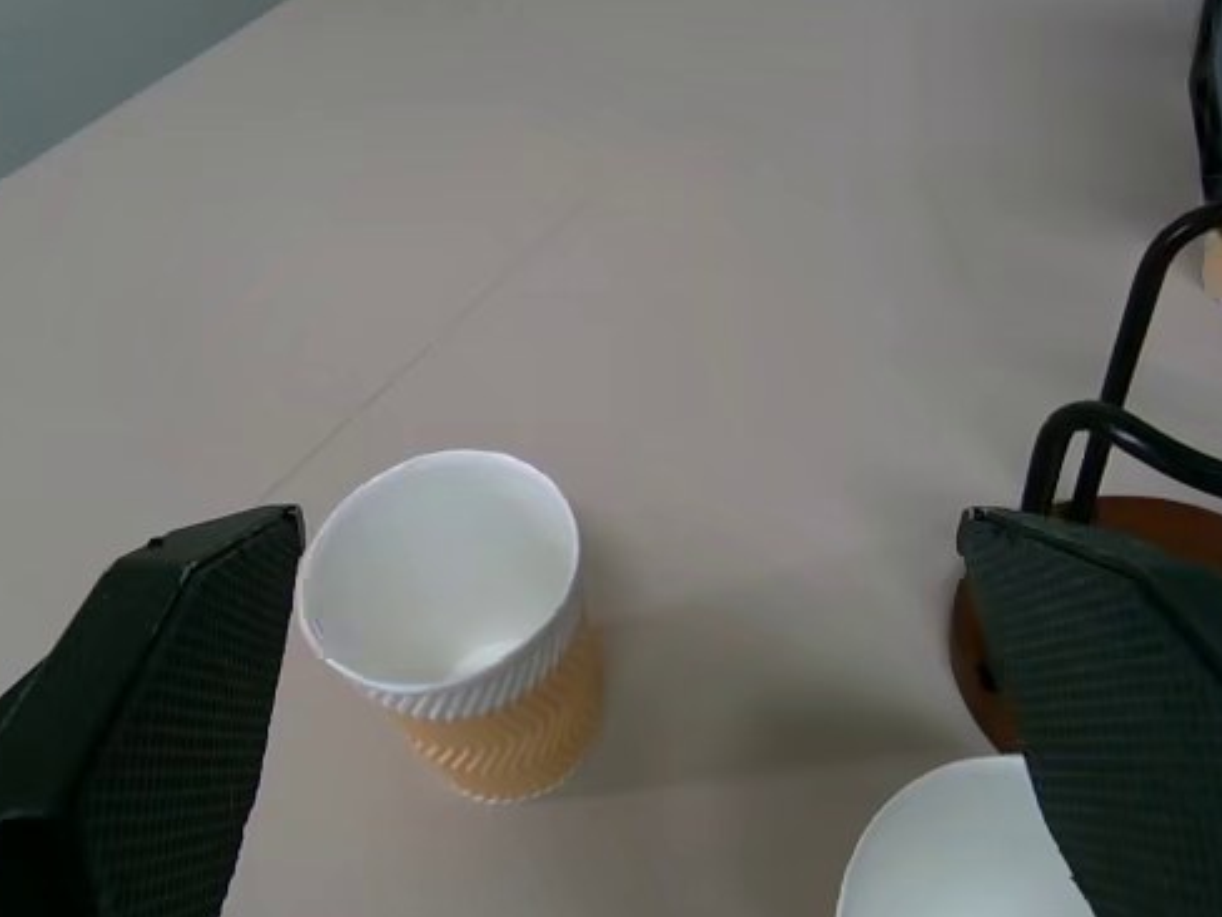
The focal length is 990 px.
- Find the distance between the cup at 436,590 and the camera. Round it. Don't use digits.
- Twenty-nine centimetres.
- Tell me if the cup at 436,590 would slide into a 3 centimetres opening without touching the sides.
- No.
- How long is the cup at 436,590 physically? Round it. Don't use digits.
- Ten centimetres.
